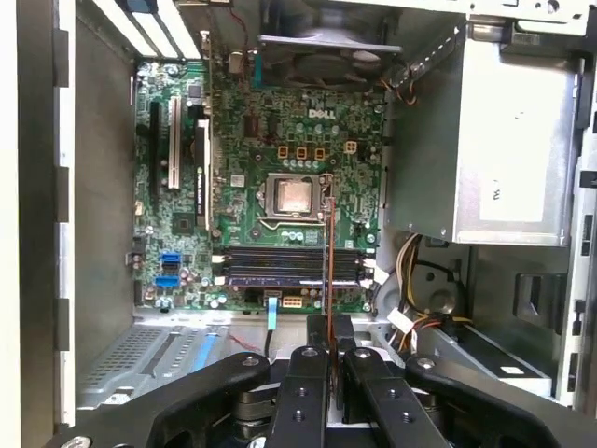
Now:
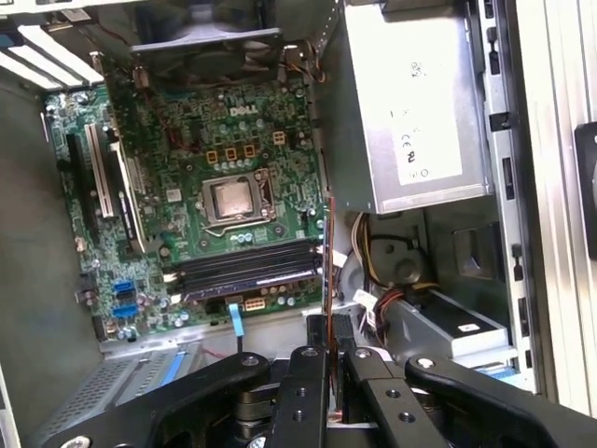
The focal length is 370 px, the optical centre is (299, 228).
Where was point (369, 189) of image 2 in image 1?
[449, 217]
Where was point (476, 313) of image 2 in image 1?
[516, 357]
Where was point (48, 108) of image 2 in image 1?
[140, 74]
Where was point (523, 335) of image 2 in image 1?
[568, 390]
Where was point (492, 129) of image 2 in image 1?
[581, 184]
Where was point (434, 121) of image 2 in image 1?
[525, 166]
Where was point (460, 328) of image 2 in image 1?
[503, 368]
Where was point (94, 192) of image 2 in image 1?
[165, 162]
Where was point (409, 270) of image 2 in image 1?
[443, 300]
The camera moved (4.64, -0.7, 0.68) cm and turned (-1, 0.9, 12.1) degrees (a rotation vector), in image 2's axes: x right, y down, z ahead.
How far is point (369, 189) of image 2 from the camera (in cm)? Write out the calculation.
Same point in image 1: (449, 217)
Lens distortion: small
Without the rotation = (449, 217) rotated by (1, -0.9, -12.1) degrees = (436, 180)
Parallax in x = 436 - 369 = 67 px
Pixels from centre = 436 - 299 = 137 px
Depth = (focal length * move right - pixels from centre * move ahead) / parallax = (370 * 4.64 - 137 * 0.68) / 67 = (1716.8 - 93.16) / 67 = 1623.64 / 67 = 24.2 cm
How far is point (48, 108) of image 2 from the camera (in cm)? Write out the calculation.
Same point in image 1: (140, 74)
Lens distortion: small
Without the rotation = (140, 74) rotated by (1, -0.9, -12.1) degrees = (102, 103)
Parallax in x = 102 - 48 = 54 px
Pixels from centre = 102 - 299 = -197 px
Depth = (focal length * move right - pixels from centre * move ahead) / parallax = (370 * 4.64 - (-197) * 0.68) / 54 = (1716.8 - (-133.96)) / 54 = 1850.76 / 54 = 34.3 cm
